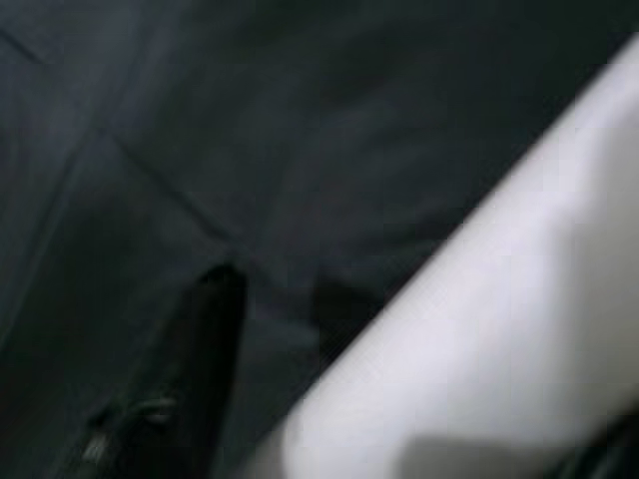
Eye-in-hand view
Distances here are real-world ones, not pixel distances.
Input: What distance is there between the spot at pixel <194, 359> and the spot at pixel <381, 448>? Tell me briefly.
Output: About 35 mm, straight-line.
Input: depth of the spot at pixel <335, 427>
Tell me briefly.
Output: I'd say 71 mm.
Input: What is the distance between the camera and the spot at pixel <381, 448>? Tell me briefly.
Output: I'd estimate 67 mm.
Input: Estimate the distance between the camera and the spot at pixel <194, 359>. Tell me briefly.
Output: It's 70 mm away.
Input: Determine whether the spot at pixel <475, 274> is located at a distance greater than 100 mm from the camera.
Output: no
